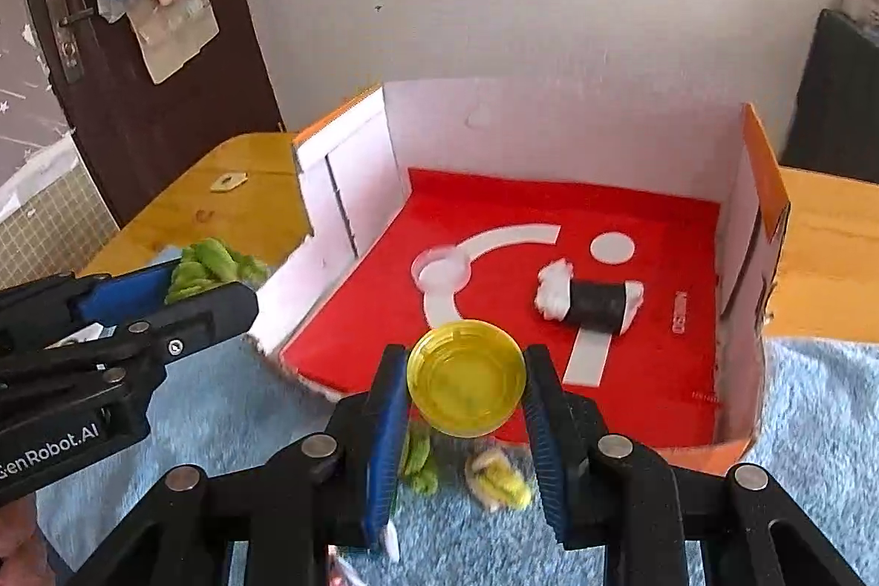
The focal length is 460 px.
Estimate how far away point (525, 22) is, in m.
1.197
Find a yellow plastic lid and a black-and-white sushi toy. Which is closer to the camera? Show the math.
Yellow plastic lid: at (467, 379), depth ≈ 11.9 cm
Black-and-white sushi toy: at (589, 303), depth ≈ 26.2 cm
Compare the depths: 11.9 < 26.2
Closer to the camera: yellow plastic lid
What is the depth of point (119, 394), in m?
0.083
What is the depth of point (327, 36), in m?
1.415
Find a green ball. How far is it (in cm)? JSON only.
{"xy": [209, 269], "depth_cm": 15.7}
